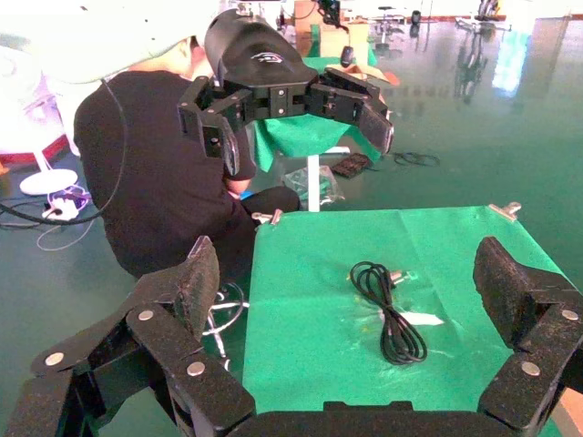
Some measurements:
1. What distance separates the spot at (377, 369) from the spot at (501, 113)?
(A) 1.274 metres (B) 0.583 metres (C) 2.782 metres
C
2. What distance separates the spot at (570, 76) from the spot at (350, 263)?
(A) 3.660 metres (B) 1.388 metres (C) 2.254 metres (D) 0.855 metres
A
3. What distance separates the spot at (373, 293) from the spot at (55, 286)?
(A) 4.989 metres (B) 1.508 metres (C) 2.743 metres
B
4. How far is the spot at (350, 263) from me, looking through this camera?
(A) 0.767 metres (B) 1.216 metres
A
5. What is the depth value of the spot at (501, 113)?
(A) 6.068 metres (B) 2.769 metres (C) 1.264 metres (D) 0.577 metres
B
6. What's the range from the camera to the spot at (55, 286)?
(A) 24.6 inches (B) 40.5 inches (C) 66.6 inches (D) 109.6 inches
C
